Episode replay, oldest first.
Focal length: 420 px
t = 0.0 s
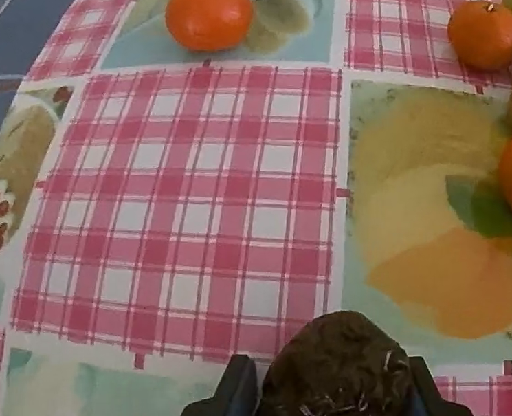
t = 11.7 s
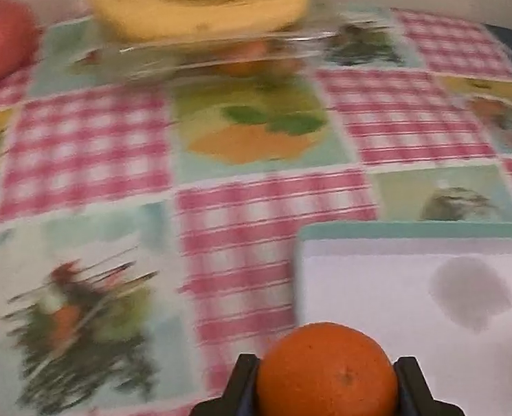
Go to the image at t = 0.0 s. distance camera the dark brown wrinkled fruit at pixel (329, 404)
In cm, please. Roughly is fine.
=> 9 centimeters
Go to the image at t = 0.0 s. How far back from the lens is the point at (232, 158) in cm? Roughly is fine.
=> 16 centimeters
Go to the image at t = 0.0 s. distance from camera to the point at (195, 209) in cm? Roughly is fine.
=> 15 centimeters
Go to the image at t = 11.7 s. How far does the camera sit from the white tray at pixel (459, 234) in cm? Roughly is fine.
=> 23 centimeters
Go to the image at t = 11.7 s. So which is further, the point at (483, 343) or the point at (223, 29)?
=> the point at (223, 29)
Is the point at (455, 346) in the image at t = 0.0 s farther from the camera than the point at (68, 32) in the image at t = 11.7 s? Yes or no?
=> no
